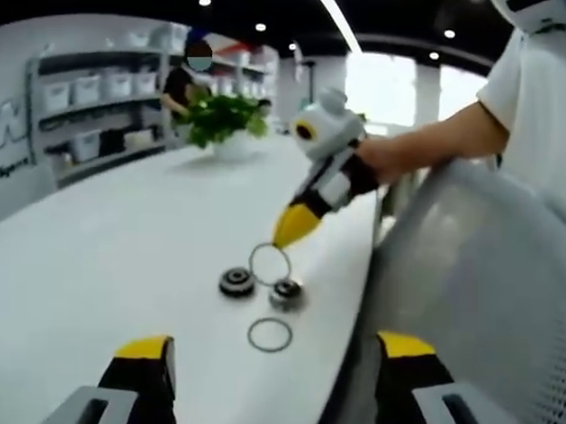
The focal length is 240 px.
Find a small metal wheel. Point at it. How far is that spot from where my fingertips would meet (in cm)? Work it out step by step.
Where the fingertips would meet: at (275, 339), depth ≈ 11.6 cm
Small metal wheel: at (236, 283), depth ≈ 27.5 cm
Ahead = object depth - fingertip depth = 27.5 - 11.6 = 15.9 cm
Right of the fingertips ≈ -4.2 cm
Down from the fingertips ≈ 0.6 cm
Total distance = √(ahead² + right² + down²) = √(15.9² + (-4.2)² + 0.6²) = 16.5 cm
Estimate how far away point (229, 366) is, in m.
0.196
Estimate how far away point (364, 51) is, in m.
3.832
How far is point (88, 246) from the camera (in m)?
0.375
